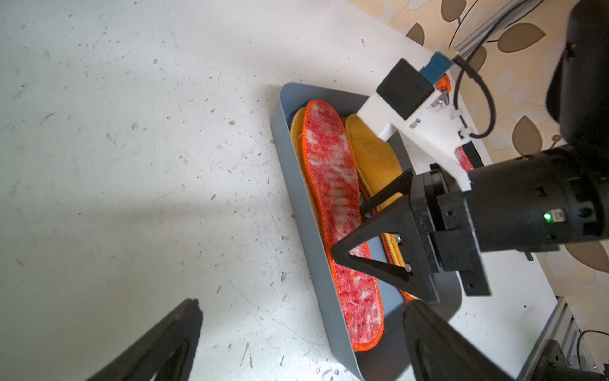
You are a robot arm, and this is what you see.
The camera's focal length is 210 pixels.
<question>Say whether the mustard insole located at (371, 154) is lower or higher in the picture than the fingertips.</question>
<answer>higher</answer>
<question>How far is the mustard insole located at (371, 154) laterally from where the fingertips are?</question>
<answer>9.0 centimeters to the right</answer>
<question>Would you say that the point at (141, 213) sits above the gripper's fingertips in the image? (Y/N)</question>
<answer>Y</answer>
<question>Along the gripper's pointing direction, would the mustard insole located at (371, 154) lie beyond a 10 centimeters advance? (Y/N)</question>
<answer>Y</answer>
